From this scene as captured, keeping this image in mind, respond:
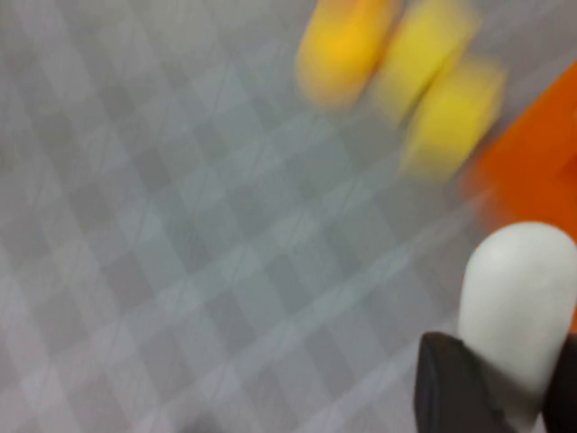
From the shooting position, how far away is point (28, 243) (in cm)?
34.5

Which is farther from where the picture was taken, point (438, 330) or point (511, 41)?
point (511, 41)

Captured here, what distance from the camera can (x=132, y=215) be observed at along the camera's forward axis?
0.363 meters

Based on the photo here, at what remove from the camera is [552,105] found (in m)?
0.284

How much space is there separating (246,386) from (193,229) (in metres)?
0.108

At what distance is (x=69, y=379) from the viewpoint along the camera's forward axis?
0.317 metres

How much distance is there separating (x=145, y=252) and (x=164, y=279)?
0.022 meters

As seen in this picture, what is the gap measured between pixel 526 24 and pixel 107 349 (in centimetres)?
42.5

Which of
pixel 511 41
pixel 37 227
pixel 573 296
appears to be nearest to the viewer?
pixel 573 296

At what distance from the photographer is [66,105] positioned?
384mm

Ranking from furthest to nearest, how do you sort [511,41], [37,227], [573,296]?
[511,41] → [37,227] → [573,296]

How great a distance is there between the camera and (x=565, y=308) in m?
0.107

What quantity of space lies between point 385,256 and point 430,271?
3.3 centimetres

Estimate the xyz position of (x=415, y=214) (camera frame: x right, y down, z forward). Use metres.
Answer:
(0.093, -0.010, 0.398)

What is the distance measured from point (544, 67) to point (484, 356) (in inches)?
16.73

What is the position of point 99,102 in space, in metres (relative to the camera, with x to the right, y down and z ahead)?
(-0.132, -0.089, 0.389)

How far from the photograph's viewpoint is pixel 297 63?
0.426m

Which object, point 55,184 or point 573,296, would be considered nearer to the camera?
point 573,296

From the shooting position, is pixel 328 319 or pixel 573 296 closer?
pixel 573 296

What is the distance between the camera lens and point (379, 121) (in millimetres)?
422

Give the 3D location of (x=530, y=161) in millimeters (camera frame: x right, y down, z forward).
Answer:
(136, -38, 309)

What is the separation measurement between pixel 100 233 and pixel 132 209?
1.01 inches

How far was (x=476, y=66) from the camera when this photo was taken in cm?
45.1
